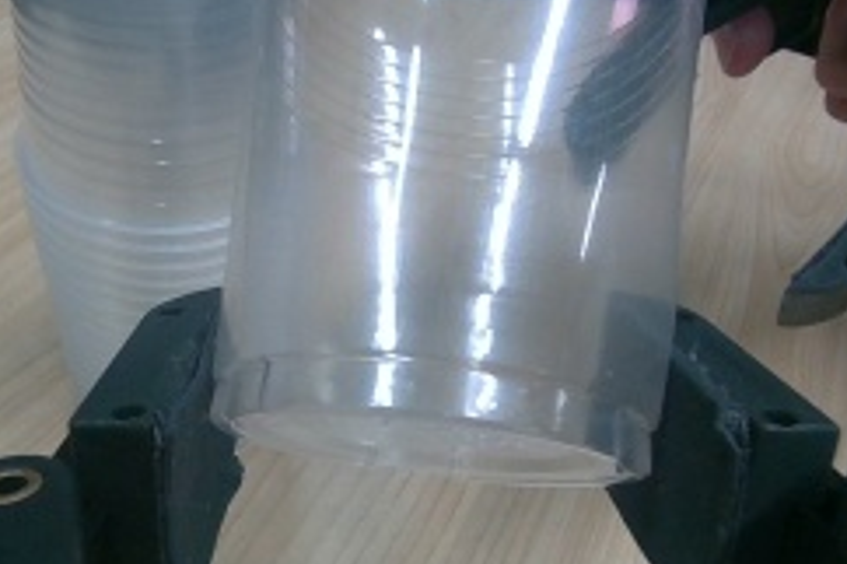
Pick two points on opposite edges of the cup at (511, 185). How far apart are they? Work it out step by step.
Real size ≈ 4.9 cm
Endpoints: (250, 160), (679, 201)
Apparent size = √((679 - 250)² + (201 - 160)²) = 431 px
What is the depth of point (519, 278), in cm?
7.8
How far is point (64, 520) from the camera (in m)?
0.065
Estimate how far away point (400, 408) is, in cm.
7.6
